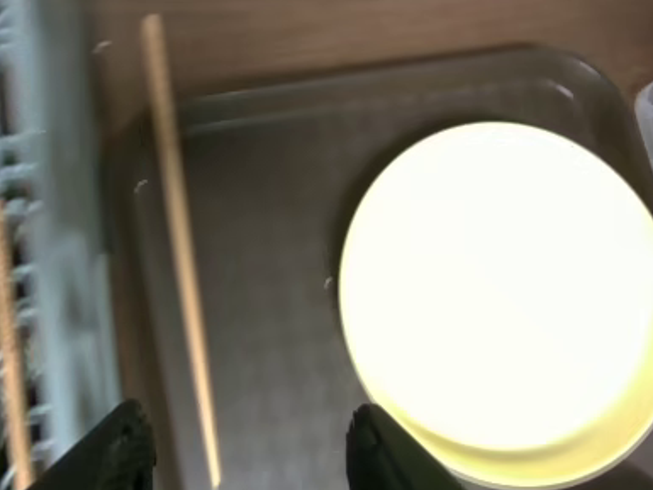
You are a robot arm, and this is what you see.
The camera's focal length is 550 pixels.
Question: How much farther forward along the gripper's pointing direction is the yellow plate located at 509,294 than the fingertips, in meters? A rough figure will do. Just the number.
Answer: 0.18

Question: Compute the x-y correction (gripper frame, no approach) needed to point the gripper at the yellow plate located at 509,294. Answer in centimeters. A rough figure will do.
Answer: right by 14 and down by 9

